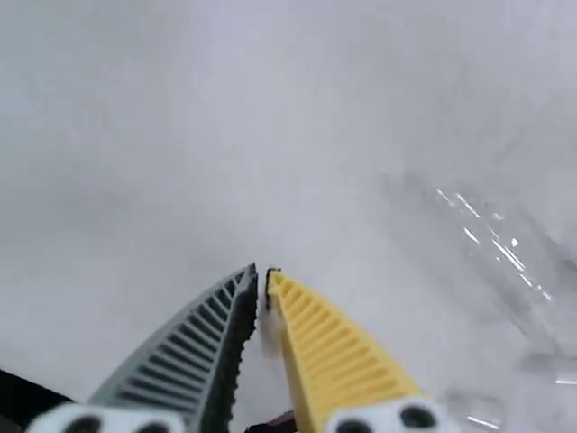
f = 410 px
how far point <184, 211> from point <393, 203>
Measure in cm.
10.9 centimeters.
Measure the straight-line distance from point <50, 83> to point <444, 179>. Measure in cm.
19.6 centimeters.
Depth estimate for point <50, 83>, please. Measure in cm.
19.1 centimeters.
